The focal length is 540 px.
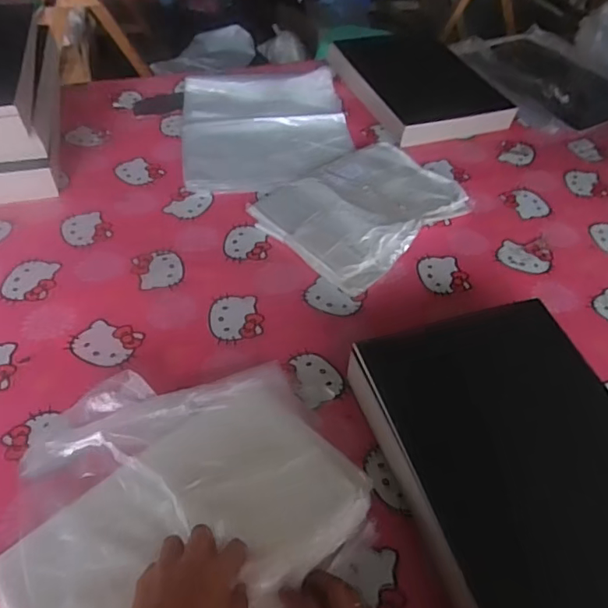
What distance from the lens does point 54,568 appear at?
1.690 feet

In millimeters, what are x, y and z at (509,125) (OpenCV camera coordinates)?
(431, -376, 1129)

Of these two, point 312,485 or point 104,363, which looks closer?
point 312,485

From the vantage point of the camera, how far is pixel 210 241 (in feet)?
2.843

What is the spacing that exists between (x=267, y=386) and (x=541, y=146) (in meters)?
0.808

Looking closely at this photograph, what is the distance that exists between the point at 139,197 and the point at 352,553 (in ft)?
2.204

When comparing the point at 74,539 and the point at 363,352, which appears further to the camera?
the point at 363,352

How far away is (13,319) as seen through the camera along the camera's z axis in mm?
743

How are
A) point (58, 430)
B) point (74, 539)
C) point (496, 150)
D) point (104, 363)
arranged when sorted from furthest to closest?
point (496, 150)
point (104, 363)
point (58, 430)
point (74, 539)

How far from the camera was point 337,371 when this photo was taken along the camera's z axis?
2.289ft

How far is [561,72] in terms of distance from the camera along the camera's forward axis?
122.9 cm

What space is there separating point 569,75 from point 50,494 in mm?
1290

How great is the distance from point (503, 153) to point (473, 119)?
3.63 inches

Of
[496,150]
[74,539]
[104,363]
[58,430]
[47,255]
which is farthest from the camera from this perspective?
[496,150]

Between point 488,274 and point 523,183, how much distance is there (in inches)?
11.54

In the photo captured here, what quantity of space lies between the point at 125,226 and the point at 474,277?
0.564 metres

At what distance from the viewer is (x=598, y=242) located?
0.914m

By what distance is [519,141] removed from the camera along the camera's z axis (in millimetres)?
1107

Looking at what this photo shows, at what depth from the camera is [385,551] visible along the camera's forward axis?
1.816 ft

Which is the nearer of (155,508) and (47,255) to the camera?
(155,508)

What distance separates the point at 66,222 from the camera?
0.880 meters

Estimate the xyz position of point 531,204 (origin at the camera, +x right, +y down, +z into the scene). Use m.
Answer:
(0.407, -0.178, 0.962)

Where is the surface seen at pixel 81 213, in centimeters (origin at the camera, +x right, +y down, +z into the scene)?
(-37.3, -15.2, 90.2)
